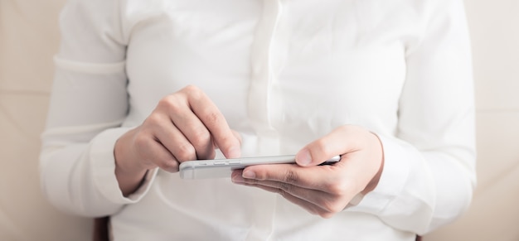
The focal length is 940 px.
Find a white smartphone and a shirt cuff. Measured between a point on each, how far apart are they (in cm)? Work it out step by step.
White smartphone: pixel (232, 165), depth ≈ 79.0 cm
Shirt cuff: pixel (387, 177), depth ≈ 91.1 cm
Difference across the image ≈ 14.8 cm
Depth difference = 91.1 − 79.0 = 12.1 cm
Straight-line distance = √(difference across the image² + depth difference²) = √(14.8² + 12.1²) = 19.1 cm
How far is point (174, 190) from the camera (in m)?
0.98
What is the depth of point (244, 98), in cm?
96.1
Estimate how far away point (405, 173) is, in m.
0.93
